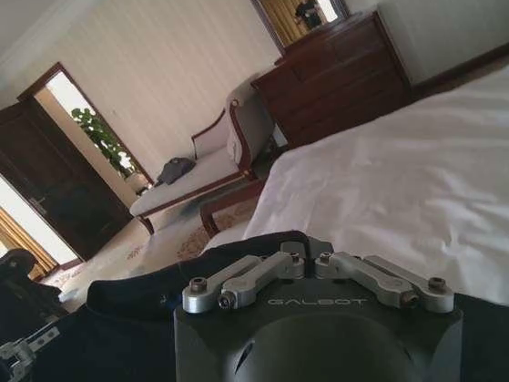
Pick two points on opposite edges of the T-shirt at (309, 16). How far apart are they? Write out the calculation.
True size ~ 22.4 cm
Edge pixels: (303, 2), (315, 27)
Size in the image = sqrt((315 - 303)**2 + (27 - 2)**2) = 28 px
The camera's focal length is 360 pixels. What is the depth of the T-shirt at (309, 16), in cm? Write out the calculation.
Depth = focal length * true size / size in the image = 360 * 22.4 / 28 = 288.0 cm
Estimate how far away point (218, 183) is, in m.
3.284
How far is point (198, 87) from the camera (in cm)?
367.5
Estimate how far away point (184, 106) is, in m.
3.816
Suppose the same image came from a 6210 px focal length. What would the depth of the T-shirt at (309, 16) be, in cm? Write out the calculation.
Depth = focal length * true size / size in the image = 6210 * 22.4 / 28 = 4968.0 cm
